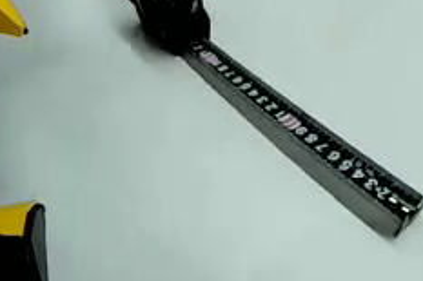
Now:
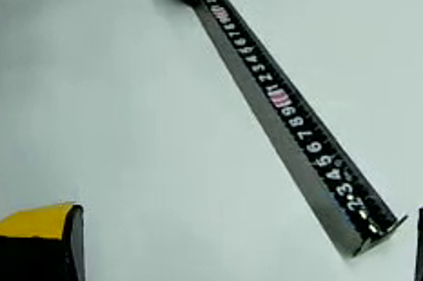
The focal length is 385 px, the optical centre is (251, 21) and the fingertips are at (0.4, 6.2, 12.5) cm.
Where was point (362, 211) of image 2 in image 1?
[391, 198]
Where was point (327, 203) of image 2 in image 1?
[360, 200]
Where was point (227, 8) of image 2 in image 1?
[215, 51]
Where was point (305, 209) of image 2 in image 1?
[341, 210]
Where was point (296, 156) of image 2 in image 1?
[322, 169]
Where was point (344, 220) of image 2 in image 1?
[379, 209]
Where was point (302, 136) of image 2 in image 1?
[321, 149]
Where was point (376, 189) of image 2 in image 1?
[397, 176]
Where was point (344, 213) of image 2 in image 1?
[377, 203]
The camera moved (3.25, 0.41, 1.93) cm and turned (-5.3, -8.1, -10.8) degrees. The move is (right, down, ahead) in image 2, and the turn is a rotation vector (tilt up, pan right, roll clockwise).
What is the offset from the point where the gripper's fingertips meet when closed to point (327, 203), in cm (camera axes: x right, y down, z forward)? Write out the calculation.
Match in image 1: (360, 200)
Lens distortion: large, but it has little effect on this depth
Without the rotation = (360, 200) rotated by (5.3, 8.1, 10.8) degrees = (382, 187)
Shift in x = 382 − 327 = 55 px
Pixels from centre = 382 − 251 = 131 px
Depth = (focal length × move right − pixels from centre × move ahead) ÷ shift = (385 × 3.25 − 131 × 1.93) ÷ 55 = (1251.25 − 252.83) ÷ 55 = 998.42 ÷ 55 = 18.2 cm
Right of the camera ≈ 3.9 cm
Down from the camera ≈ 9.5 cm
Offset = (right, down, depth) − fingertips = (3.9, 9.5, 18.2) − (0.4, 6.2, 12.5) = (3.5, 3.3, 5.7) cm
If I closed now, would that point be between the fingertips? no
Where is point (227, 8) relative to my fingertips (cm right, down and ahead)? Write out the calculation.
Match in image 1: (215, 51)
Lens distortion: small
Without the rotation = (215, 51) rotated by (5.3, 8.1, 10.8) degrees = (268, 13)
Shift in x = 268 − 227 = 41 px
Pixels from centre = 268 − 251 = 17 px
Depth = (focal length × move right − pixels from centre × move ahead) ÷ shift = (385 × 3.25 − 17 × 1.93) ÷ 41 = (1251.25 − 32.81) ÷ 41 = 1218.44 ÷ 41 = 29.7 cm
Right of the camera = (x − centre x) × depth ÷ focal length = (227 − 251) × 29.7 ÷ 385 = -1.9 cm
Down from the camera = (y − centre y) × depth ÷ focal length = (8 − 21) × 29.7 ÷ 385 = -1.0 cm
Offset = (right, down, depth) − fingertips = (-1.9, -1.0, 29.7) − (0.4, 6.2, 12.5) = (-2.3, -7.2, 17.2) cm
If I closed now, would that point be between the fingertips? no
